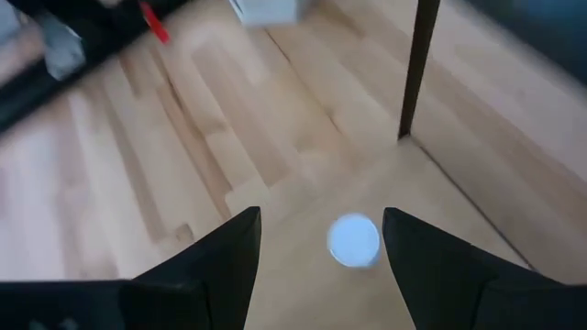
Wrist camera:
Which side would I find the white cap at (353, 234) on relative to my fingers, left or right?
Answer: Right
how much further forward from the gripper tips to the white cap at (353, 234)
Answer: 3.2 centimetres
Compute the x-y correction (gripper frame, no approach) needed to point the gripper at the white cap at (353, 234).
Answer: Right 1.9 centimetres, down 2.7 centimetres
